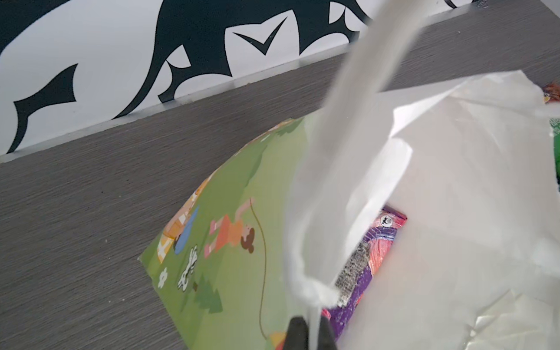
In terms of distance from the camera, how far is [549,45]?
472 mm

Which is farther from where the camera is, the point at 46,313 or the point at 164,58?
the point at 164,58

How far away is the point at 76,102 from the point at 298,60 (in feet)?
1.121

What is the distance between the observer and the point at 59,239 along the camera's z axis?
0.385 metres

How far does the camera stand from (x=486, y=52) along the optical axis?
1.552ft

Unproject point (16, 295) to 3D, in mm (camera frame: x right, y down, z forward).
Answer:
(-296, 127, 362)

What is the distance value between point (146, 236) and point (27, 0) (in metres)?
0.267

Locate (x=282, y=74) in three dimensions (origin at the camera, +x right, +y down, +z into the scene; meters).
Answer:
(0.007, -0.154, 0.473)

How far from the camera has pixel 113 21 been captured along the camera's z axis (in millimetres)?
371

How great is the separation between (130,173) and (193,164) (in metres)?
0.084

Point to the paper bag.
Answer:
[442, 236]

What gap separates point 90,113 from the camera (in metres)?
0.462

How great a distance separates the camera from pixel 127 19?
14.75 inches

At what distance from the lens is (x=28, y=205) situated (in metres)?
0.407

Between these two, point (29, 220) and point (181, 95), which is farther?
point (181, 95)

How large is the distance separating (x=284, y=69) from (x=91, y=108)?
0.982ft

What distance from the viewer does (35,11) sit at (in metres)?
0.338

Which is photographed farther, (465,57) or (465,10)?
(465,10)
